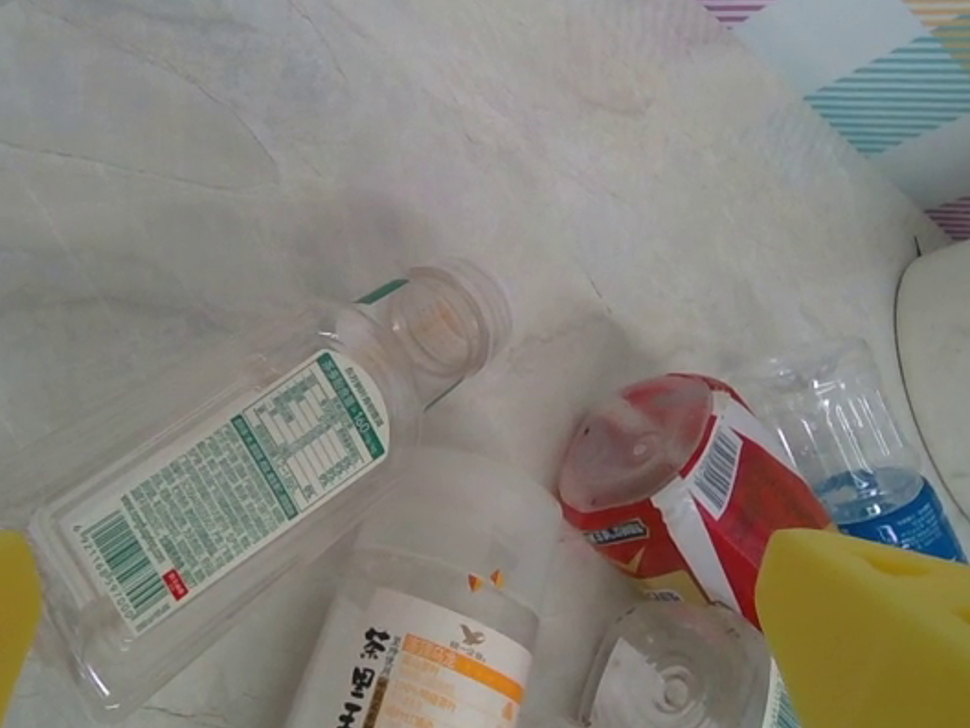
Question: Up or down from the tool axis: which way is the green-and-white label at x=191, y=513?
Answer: down

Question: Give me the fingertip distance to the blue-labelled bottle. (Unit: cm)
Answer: 29.5 cm

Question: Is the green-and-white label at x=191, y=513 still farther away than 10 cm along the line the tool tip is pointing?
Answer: no

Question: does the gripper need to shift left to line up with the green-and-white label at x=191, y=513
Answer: yes

